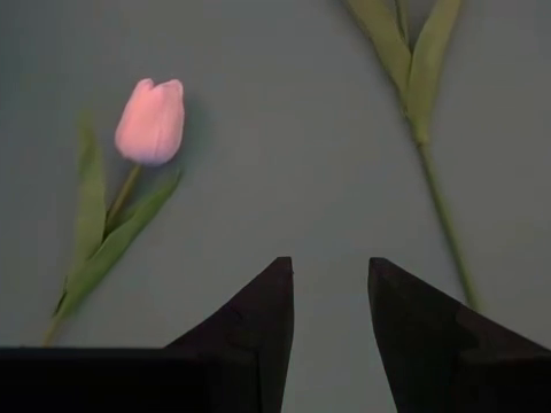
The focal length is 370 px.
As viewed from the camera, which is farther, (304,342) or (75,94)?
(75,94)

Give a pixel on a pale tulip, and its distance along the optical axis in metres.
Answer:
(149, 121), 0.194 metres

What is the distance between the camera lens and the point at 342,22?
0.696ft

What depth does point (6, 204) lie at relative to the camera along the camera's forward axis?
0.812 feet

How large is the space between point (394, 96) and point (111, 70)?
0.566ft

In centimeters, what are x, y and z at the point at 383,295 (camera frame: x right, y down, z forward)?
(2.6, 2.2, 8.9)

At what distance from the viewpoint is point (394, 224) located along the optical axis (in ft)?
0.657

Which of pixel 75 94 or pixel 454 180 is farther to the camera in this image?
pixel 75 94

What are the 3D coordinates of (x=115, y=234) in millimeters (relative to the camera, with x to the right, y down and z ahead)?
(-91, 16, 219)

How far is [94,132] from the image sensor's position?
0.777ft

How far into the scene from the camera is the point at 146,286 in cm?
22.6

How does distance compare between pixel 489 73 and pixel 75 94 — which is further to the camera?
pixel 75 94

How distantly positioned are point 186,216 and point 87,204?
0.054 m

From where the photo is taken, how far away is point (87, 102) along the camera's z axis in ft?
0.787

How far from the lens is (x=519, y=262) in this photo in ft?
0.612

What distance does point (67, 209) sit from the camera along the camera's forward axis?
0.783ft

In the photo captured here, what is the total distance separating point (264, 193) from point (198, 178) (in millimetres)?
41
